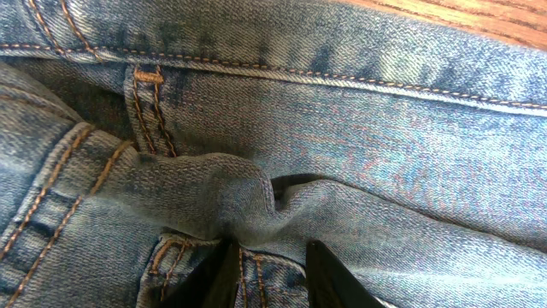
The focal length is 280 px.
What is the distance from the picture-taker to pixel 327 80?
8.1 cm

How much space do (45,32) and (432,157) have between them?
0.396 ft

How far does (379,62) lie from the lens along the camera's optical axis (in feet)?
0.26

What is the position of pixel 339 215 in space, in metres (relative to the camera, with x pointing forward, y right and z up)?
(0.087, 0.020, -0.019)

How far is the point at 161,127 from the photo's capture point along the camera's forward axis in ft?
0.27

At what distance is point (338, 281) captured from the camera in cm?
6.5

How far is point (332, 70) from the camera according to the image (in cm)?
8.0

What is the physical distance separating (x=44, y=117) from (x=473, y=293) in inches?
5.63

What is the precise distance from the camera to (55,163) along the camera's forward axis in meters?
0.07

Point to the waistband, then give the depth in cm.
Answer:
[342, 81], 8.1 cm

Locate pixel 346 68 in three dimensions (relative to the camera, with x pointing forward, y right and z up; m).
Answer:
(0.080, 0.021, 0.025)

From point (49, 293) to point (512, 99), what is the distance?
0.15 m

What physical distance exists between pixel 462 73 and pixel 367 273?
7.0 centimetres

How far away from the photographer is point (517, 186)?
8.9 centimetres

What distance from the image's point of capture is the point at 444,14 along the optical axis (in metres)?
0.08
